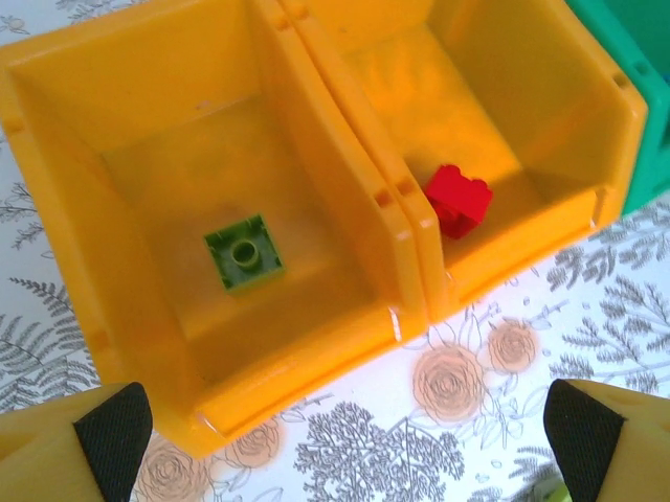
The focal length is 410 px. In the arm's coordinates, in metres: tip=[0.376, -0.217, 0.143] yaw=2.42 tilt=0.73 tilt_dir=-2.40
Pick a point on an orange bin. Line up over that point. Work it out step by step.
Orange bin: pixel (498, 89)
Where the gripper would land: (325, 384)
Error right in the picture: about 0.100 m
Error up in the picture: about 0.160 m
Picture right, in the arm's axes = (cos(yaw), sin(yaw)) = (cos(2.42), sin(2.42)) = (-0.751, 0.661)
Picture up, in the arm's axes = (-sin(yaw), cos(yaw)) = (-0.661, -0.751)
Move = error right * picture right + error up * picture up = 0.100 * (-0.751, 0.661) + 0.160 * (-0.661, -0.751) = (-0.181, -0.054) m
Goal = tip + move = (0.376, -0.217) + (-0.181, -0.054) = (0.195, -0.271) m
Distance to move = sqrt((-0.181)^2 + (-0.054)^2) = 0.189 m
Lined up before moving (within 0.02 m)? 0.189 >= 0.02, so no
